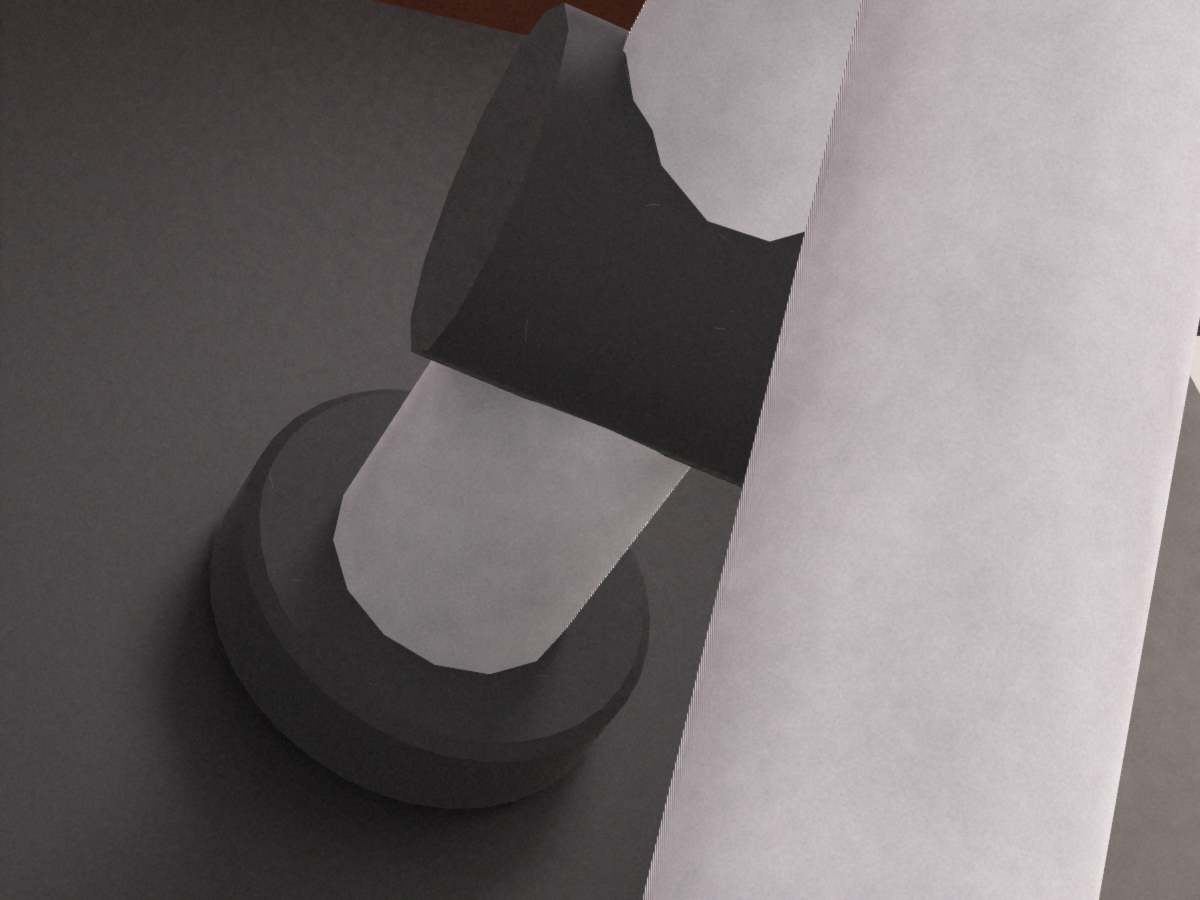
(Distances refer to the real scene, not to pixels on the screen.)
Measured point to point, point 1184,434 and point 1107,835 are 33.7 cm apart.
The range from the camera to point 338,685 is 98.9 cm.
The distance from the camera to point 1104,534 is 60.9 cm.
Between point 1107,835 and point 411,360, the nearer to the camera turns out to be point 1107,835.
